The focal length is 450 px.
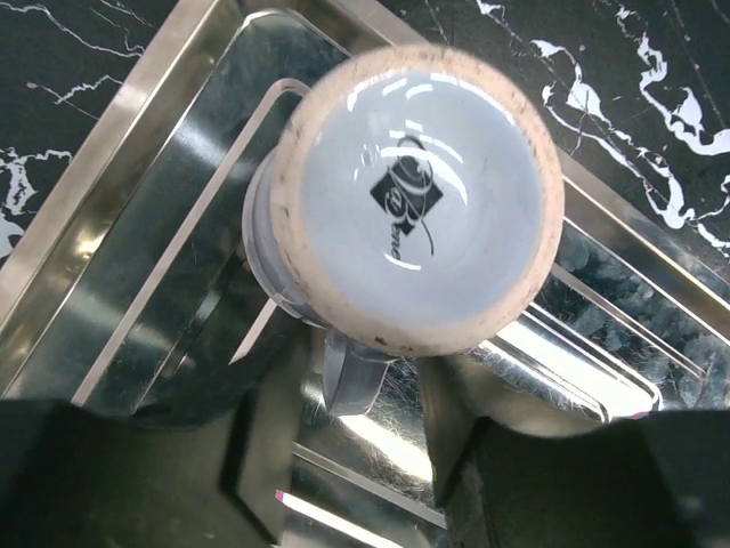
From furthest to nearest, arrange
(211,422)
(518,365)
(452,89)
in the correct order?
1. (518,365)
2. (452,89)
3. (211,422)

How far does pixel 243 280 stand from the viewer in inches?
7.07

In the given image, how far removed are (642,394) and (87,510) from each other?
255mm

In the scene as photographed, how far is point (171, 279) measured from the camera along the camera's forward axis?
0.174 m

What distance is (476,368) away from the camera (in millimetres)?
105

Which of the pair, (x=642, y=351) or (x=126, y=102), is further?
(x=642, y=351)

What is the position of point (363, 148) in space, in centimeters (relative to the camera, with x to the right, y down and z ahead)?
(-0.1, -2.6, 8.8)

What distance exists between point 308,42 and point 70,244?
0.120 metres

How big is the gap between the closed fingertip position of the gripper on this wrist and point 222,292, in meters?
0.064

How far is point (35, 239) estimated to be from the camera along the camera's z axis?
6.07 inches

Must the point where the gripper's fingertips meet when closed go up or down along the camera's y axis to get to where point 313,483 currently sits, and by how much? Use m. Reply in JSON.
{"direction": "down", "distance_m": 0.070}

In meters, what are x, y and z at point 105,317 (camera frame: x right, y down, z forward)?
(-0.100, 0.015, 0.169)

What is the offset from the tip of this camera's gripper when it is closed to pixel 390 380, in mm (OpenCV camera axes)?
(12, 26, 47)

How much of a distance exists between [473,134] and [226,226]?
11.5cm

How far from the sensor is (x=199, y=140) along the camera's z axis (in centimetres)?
17.2

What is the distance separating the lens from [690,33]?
0.716 ft

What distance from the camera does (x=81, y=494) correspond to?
3.6cm

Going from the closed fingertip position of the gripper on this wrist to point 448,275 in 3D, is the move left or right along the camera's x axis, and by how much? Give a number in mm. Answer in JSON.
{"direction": "right", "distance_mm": 20}

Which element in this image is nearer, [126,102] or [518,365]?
[126,102]

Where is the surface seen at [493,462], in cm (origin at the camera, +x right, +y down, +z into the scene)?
(1.7, 2.5, 6.1)

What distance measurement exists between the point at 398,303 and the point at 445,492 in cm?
4.2

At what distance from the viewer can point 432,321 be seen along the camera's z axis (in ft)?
0.315

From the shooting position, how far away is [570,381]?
8.53 inches

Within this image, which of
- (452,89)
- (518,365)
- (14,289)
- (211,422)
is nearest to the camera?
(211,422)

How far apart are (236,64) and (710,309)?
25.5cm

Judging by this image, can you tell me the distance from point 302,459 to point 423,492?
59 mm

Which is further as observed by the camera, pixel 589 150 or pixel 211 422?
pixel 589 150
